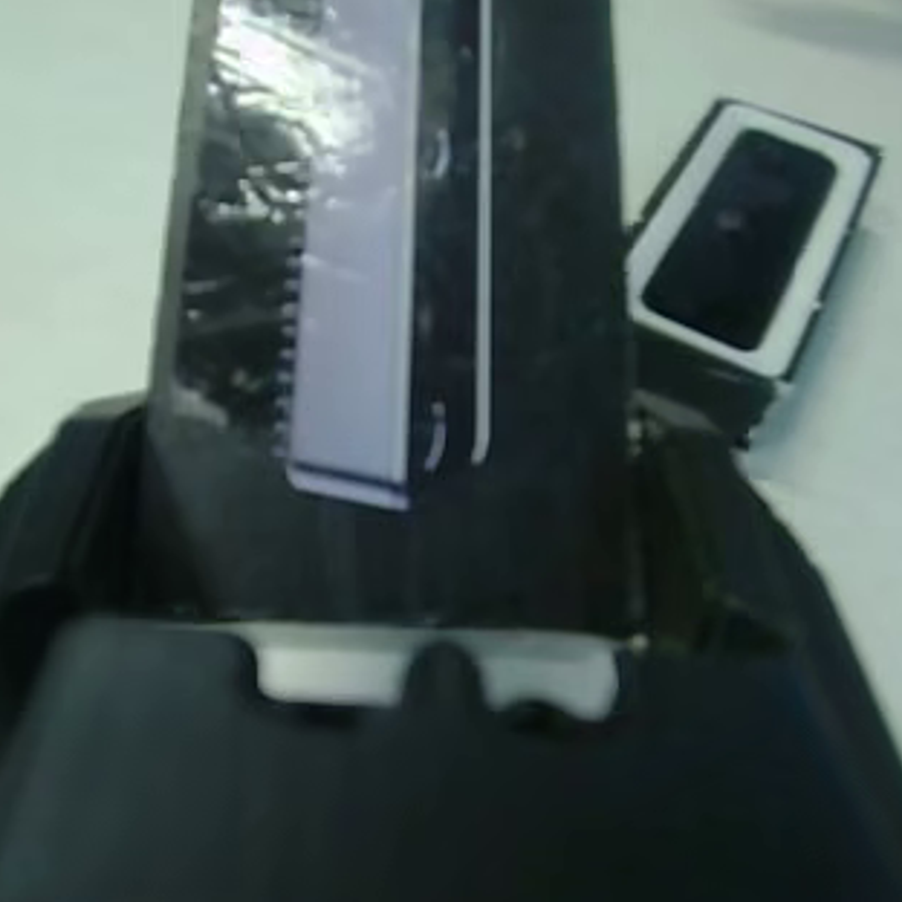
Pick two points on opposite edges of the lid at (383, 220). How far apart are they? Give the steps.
True size ≈ 5.8 cm
Edge pixels: (168, 212), (622, 229)
Size in pixels = √((622 − 168)² + (229 − 212)²) = 454 px
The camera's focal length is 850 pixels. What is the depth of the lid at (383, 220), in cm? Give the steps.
Depth = focal length × true size ÷ size in pixels = 850 × 5.8 ÷ 454 = 10.9 cm
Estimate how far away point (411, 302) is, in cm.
10.3
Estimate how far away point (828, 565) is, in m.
0.202
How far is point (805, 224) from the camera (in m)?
0.238
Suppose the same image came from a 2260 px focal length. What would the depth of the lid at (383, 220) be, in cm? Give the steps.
Depth = focal length × true size ÷ size in pixels = 2260 × 5.8 ÷ 454 = 28.9 cm
